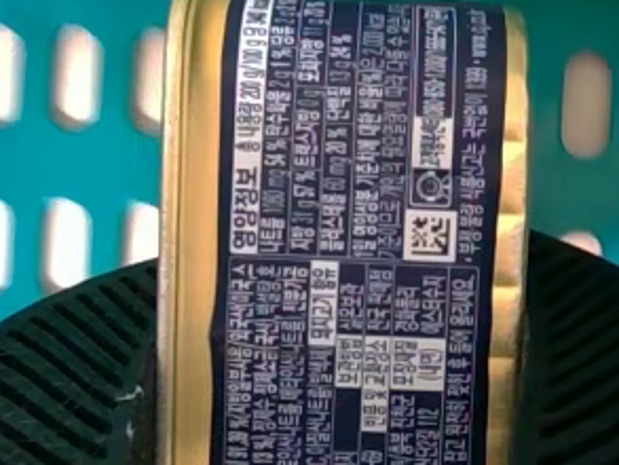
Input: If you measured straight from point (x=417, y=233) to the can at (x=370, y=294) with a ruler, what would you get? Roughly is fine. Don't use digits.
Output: ten millimetres
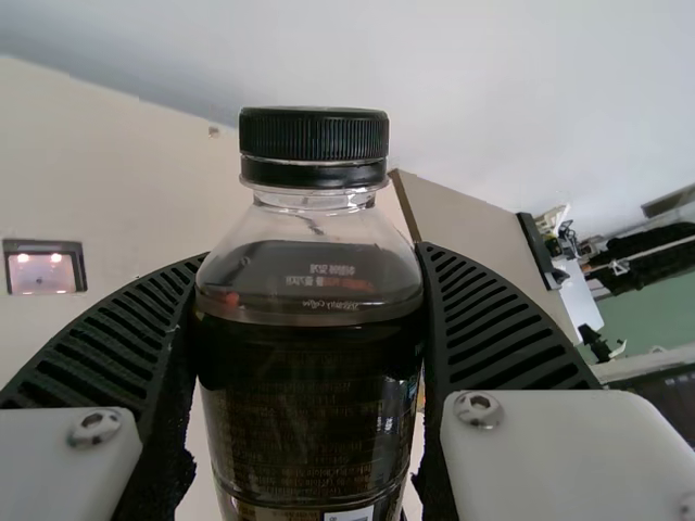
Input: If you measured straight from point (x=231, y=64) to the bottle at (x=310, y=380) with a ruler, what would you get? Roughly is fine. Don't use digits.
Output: five hundred eighty millimetres
